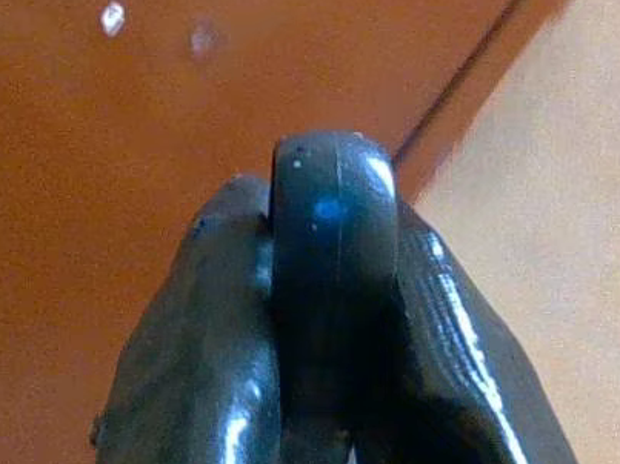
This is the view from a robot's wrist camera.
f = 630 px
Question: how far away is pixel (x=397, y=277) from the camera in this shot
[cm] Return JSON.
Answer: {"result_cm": 7.0}

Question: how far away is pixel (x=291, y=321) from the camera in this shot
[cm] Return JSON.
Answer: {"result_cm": 6.8}

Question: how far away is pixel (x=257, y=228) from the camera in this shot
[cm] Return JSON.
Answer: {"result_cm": 7.3}

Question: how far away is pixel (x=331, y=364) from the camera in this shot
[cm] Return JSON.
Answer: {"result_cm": 7.2}

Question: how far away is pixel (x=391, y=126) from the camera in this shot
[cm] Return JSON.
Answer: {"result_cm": 67.2}

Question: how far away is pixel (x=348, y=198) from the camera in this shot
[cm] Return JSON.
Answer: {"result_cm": 6.8}

